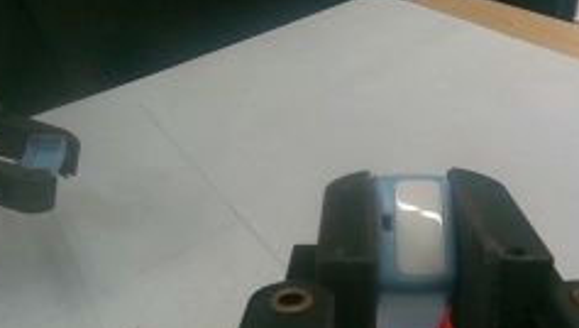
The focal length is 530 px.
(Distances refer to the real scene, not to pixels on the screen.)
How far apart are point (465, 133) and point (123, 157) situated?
0.809 feet

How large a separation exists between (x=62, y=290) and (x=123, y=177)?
10.1cm

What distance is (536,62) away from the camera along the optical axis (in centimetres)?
41.4

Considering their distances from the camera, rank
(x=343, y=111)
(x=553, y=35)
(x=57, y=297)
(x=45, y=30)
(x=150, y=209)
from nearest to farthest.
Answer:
1. (x=57, y=297)
2. (x=150, y=209)
3. (x=343, y=111)
4. (x=553, y=35)
5. (x=45, y=30)

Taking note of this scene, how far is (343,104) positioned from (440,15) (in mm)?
179

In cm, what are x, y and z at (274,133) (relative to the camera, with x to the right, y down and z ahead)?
(-0.9, -2.2, 39.7)

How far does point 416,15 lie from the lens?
0.526 metres

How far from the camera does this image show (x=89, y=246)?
0.334 metres

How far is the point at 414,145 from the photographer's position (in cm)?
35.3

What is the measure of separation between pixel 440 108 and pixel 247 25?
0.746 m

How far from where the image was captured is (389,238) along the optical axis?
88 mm

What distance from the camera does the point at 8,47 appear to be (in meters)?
0.982

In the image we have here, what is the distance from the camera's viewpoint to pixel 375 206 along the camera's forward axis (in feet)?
0.291

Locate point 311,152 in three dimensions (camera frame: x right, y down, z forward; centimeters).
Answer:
(1.7, -0.7, 36.9)

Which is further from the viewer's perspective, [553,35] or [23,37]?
[23,37]

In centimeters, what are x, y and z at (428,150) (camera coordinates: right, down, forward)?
(9.3, -0.9, 34.5)

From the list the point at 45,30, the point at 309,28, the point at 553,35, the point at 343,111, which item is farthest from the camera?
the point at 45,30

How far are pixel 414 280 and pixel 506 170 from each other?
25.6 cm

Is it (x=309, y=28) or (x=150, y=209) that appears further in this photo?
(x=309, y=28)

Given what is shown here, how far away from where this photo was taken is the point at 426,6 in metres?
0.594

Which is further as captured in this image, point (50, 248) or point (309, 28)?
point (309, 28)

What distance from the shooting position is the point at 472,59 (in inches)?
17.12
